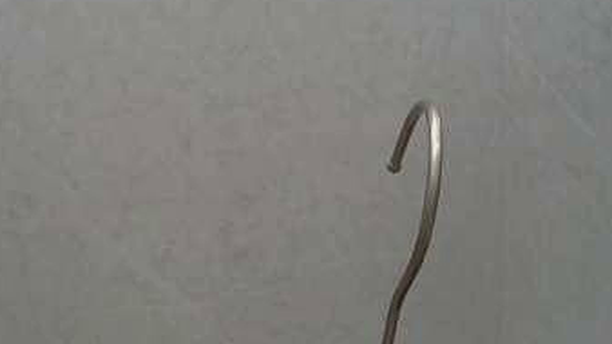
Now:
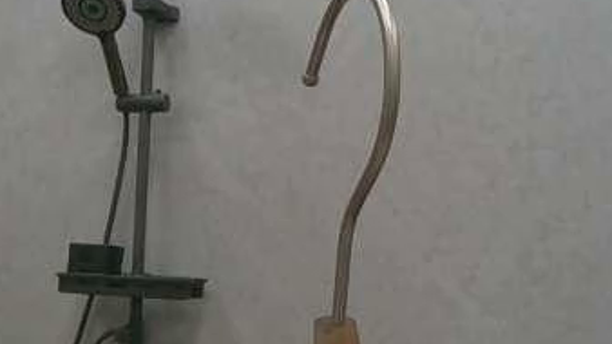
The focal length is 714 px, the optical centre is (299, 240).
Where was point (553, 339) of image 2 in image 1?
[258, 321]
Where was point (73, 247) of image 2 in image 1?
out of view
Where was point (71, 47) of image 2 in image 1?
out of view
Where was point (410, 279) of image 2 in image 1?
[96, 261]
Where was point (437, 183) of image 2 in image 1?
[124, 148]
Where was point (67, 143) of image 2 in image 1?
out of view
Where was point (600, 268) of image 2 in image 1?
[305, 240]
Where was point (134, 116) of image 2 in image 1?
out of view
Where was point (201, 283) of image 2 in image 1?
out of view
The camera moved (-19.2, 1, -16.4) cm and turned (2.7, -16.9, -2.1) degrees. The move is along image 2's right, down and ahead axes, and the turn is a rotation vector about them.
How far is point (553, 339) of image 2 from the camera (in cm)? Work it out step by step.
Match in image 1: (258, 321)
Lens distortion: small
Without the rotation = (258, 321) rotated by (-2.7, 16.9, 2.1) degrees = (469, 361)
Shift in x = 469 - 553 = -84 px
Pixels from centre = 469 - 299 = 170 px
Depth = (focal length * move right - pixels from centre * move ahead) / shift = (714 * (-19.2) - 170 * (-16.4)) / (-84) = (-13708.8 - (-2788)) / (-84) = -10920.8 / (-84) = 130.0 cm
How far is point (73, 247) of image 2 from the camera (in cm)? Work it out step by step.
Match in image 1: out of view, so can't triangulate
Depth by eye: about 140.8 cm
